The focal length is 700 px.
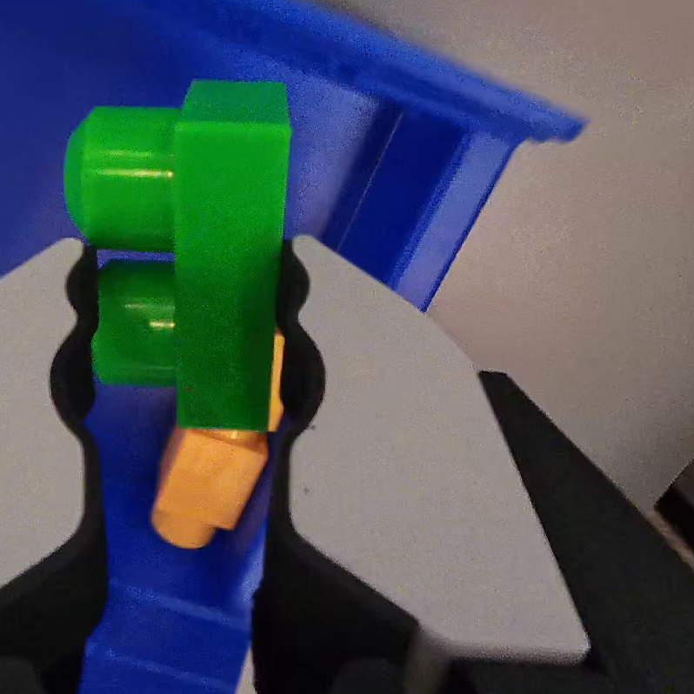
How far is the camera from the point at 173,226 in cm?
11.8

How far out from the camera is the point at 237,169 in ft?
0.364

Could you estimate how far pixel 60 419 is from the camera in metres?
0.080

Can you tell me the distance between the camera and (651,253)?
0.926ft

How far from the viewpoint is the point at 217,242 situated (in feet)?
0.387

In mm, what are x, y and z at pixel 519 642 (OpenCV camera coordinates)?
(13, 25, 69)

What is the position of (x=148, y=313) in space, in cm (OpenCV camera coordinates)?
(-4.0, -0.7, 12.8)

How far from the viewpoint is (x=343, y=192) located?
0.812ft

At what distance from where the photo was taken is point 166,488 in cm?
25.7

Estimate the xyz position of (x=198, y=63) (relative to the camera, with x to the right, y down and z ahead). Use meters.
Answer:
(-0.051, -0.094, 0.218)

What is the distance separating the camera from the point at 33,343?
90mm

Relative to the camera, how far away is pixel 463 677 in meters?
0.066
